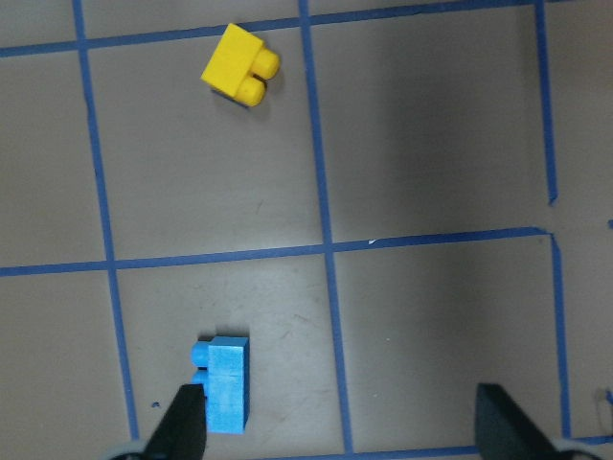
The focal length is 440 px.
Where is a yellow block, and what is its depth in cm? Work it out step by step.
Pixel: (241, 57)
Edge pixels: (227, 94), (258, 38)
Size in pixels = √((258 - 227)² + (94 - 38)²) = 64 px
True size ≈ 6.2 cm
Depth = focal length × true size / size in pixels = 440 × 6.2 / 64 = 42.6 cm
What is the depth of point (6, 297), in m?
0.50
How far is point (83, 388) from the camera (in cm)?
50.4
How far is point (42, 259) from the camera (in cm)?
49.3
